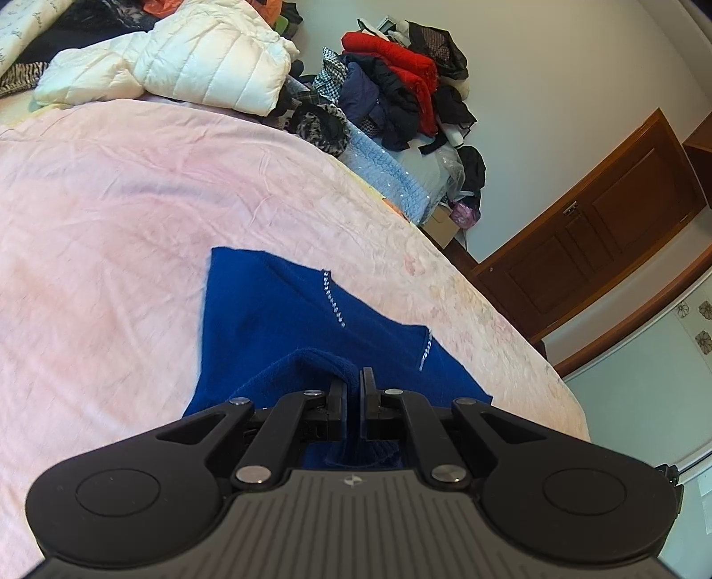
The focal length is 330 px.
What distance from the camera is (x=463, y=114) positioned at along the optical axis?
1617mm

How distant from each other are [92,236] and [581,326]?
2.876 meters

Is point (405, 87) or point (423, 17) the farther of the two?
point (423, 17)

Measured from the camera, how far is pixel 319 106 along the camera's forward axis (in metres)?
0.628

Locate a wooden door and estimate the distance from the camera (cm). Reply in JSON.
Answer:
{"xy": [600, 232], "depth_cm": 191.9}

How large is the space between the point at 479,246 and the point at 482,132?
84.7 centimetres

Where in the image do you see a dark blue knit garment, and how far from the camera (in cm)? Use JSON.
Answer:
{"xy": [285, 321], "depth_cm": 31.8}

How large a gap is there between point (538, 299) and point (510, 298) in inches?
9.39

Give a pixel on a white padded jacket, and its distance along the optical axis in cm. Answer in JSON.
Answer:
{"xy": [187, 58], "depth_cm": 40.0}

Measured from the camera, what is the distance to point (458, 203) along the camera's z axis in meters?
1.927

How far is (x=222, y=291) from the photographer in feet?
0.938

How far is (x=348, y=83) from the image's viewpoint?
52.17 inches

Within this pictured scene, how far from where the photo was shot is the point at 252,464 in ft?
0.199

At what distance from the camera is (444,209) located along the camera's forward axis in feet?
6.374

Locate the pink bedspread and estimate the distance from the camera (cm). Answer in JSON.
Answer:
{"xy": [111, 214], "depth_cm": 26.3}

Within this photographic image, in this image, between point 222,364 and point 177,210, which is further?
point 177,210

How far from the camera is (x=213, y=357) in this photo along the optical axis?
25.5cm

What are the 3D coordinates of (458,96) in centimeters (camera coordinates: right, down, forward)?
(61.7, -112.5, 159.6)

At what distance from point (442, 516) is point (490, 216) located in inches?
96.69

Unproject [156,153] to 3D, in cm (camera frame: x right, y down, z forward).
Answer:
(-24.8, -17.7, 34.5)

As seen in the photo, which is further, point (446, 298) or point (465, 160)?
point (465, 160)
